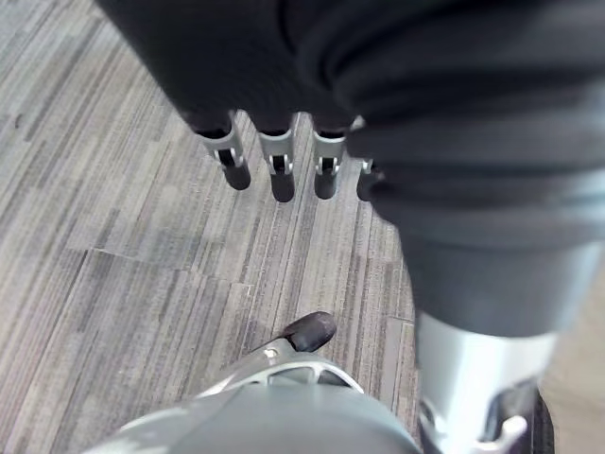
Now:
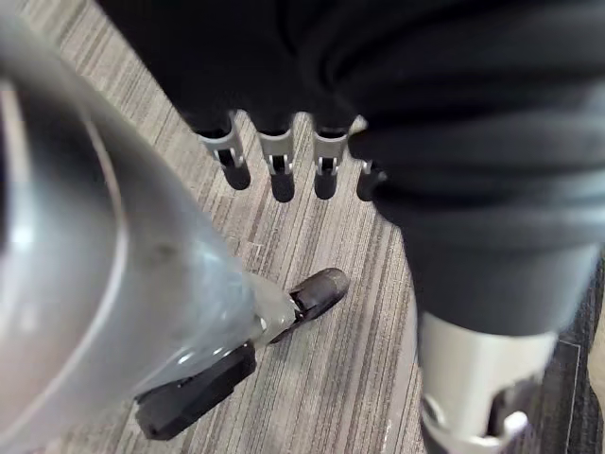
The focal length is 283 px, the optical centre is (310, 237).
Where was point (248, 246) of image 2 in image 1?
[239, 287]
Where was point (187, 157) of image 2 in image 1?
[178, 207]
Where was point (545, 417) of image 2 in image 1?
hidden
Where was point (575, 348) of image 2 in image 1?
hidden
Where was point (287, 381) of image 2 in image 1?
hidden
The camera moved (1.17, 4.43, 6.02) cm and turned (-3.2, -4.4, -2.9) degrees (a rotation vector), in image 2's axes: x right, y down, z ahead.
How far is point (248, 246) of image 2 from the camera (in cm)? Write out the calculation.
In image 1: (239, 287)
Lens distortion: small
Corrected for the turn = (239, 287) rotated by (3.2, 4.4, 2.9) degrees = (260, 267)
Disparity in y = 267 - 246 = 21 px
Pixels from centre = 267 - 237 = 30 px
Depth = (focal length × move down - pixels from centre × move ahead) / disparity = (283 × 4.43 - 30 × 6.02) / 21 = (1253.69 - 180.6) / 21 = 1073.09 / 21 = 51.1 cm
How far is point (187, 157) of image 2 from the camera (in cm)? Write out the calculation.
In image 1: (178, 207)
Lens distortion: small
Corrected for the turn = (178, 207) rotated by (3.2, 4.4, 2.9) degrees = (205, 186)
Disparity in y = 186 - 157 = 29 px
Pixels from centre = 186 - 237 = -51 px
Depth = (focal length × move down - pixels from centre × move ahead) / disparity = (283 × 4.43 - (-51) × 6.02) / 29 = (1253.69 - (-307.02)) / 29 = 1560.71 / 29 = 53.8 cm
